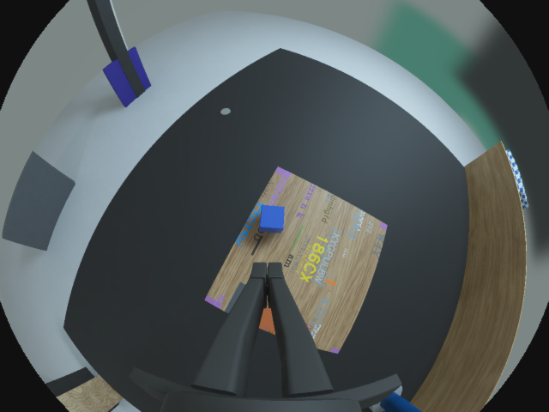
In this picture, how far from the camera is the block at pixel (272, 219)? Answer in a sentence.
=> The block at pixel (272, 219) is at a depth of 27.2 cm.
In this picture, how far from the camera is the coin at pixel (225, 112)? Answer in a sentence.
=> The coin at pixel (225, 112) is at a depth of 37.8 cm.
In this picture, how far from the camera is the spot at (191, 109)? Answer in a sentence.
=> The spot at (191, 109) is at a depth of 37.8 cm.
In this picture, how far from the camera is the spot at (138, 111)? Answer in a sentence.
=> The spot at (138, 111) is at a depth of 127.1 cm.
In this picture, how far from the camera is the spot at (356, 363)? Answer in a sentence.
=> The spot at (356, 363) is at a depth of 23.2 cm.
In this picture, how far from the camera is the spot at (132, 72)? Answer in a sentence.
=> The spot at (132, 72) is at a depth of 106.3 cm.
